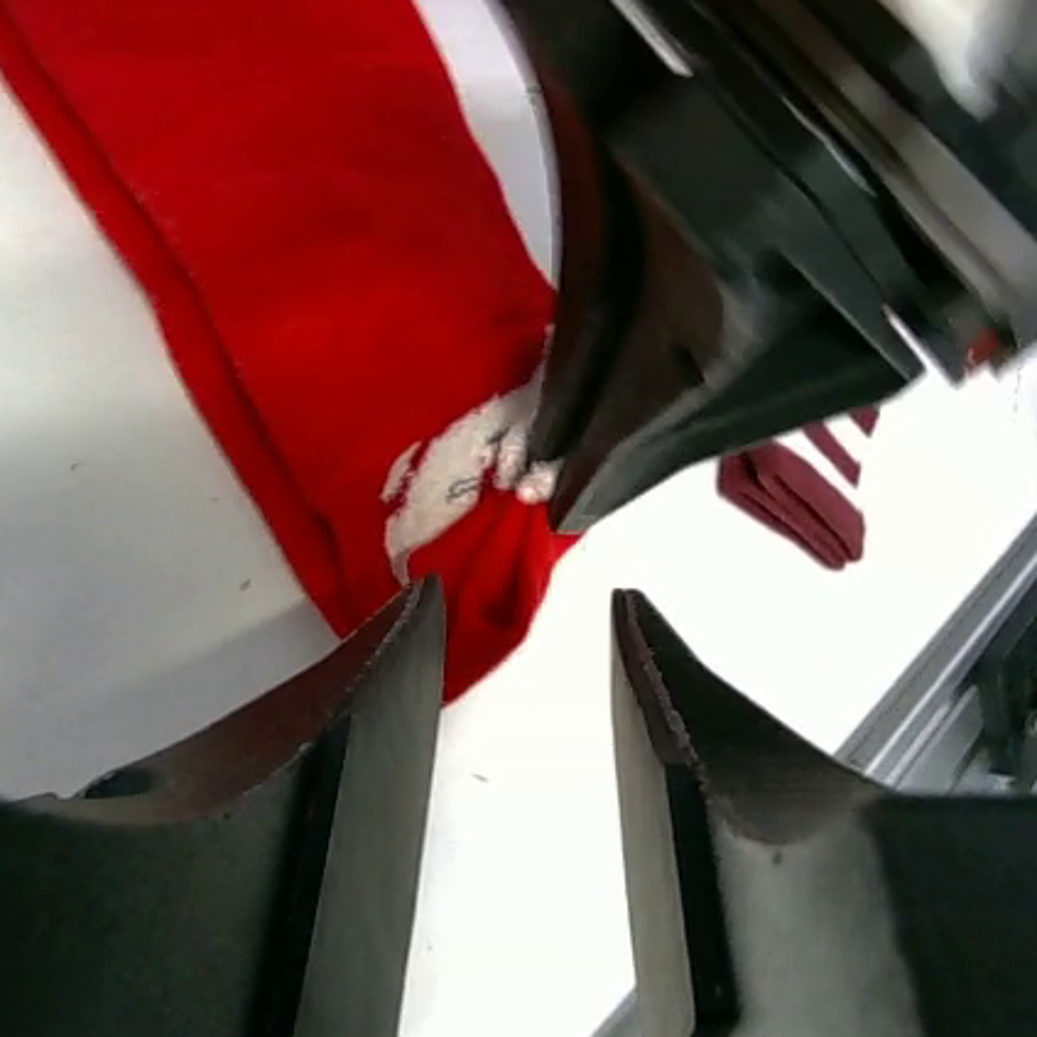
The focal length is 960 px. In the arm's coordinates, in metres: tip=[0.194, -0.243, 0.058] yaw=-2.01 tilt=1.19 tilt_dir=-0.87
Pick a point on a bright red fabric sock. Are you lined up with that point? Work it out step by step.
Bright red fabric sock: at (231, 79)
Spot straight below the gripper: (343, 603)
Offset right in the picture ≈ -0.031 m
Offset up in the picture ≈ 0.092 m
Picture right, in the arm's axes = (cos(yaw), sin(yaw)) = (cos(-2.01), sin(-2.01)) = (-0.425, -0.905)
Picture up, in the arm's axes = (-sin(yaw), cos(yaw)) = (0.905, -0.425)
Move = offset right × picture right + offset up × picture up = -0.031 × (-0.425, -0.905) + 0.092 × (0.905, -0.425) = (0.096, -0.011) m
Goal = tip + move = (0.194, -0.243) + (0.096, -0.011) = (0.290, -0.254) m
Distance to move = √(0.096² + (-0.011)²) = 0.097 m
Lined up (within 0.02 m)? 0.097 ≥ 0.02, so no
